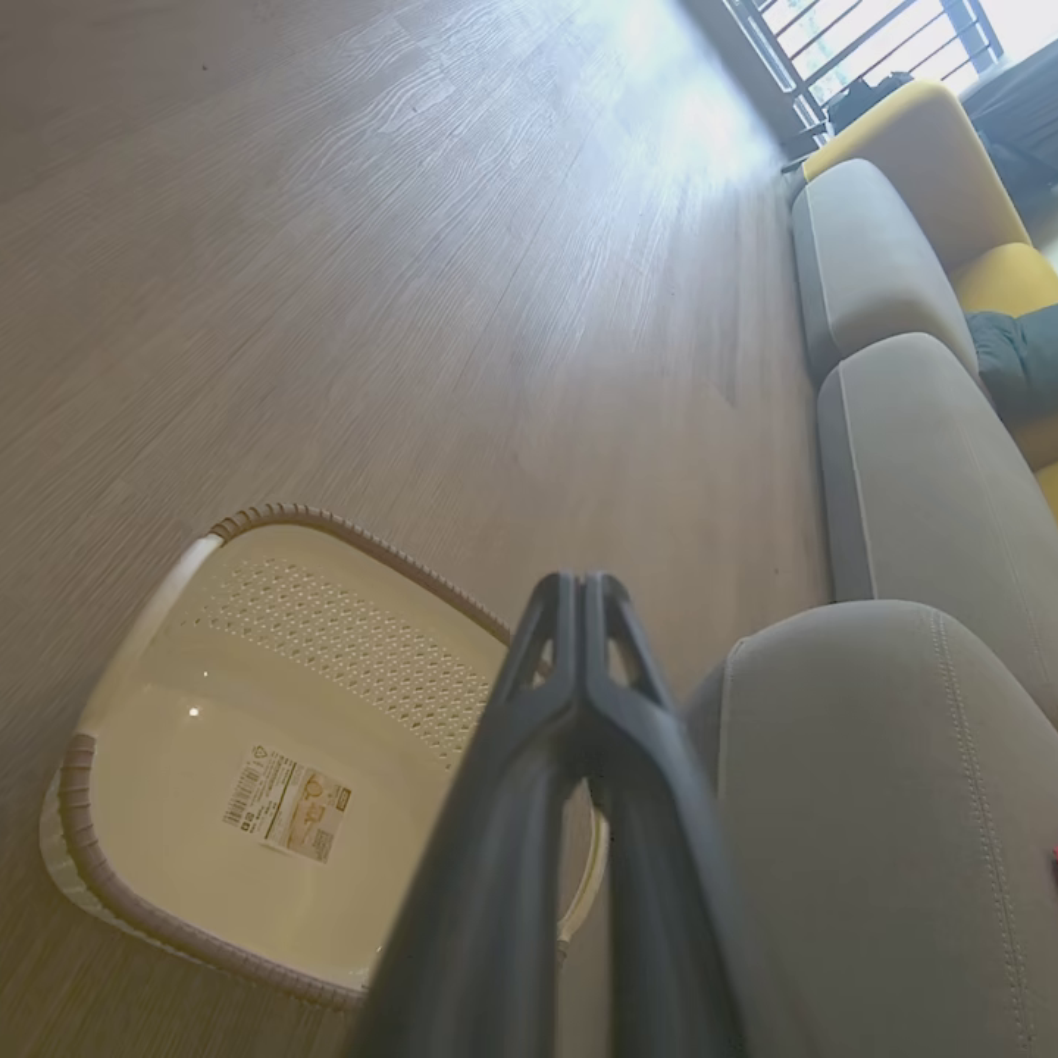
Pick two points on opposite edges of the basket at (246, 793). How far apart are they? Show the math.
True span ~ 23.1 cm
Edge pixels: (180, 954), (357, 528)
Span in pixels = sqrt((357 - 180)**2 + (954 - 528)**2) = 461 px
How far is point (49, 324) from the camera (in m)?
0.51
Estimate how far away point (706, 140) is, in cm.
218.7
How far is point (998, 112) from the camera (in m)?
3.06
